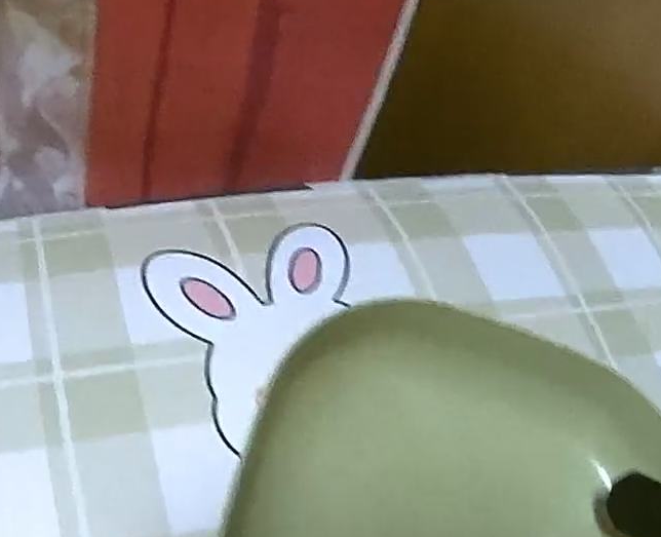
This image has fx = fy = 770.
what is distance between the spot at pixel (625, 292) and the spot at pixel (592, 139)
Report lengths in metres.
0.094 metres.

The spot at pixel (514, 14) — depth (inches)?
11.1 inches.

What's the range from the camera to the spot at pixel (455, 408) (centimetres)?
18.0 centimetres.

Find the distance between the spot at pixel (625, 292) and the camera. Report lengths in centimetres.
30.2 centimetres.

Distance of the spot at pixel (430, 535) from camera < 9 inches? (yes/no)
Yes.

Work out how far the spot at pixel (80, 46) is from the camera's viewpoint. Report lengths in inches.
9.0 inches.

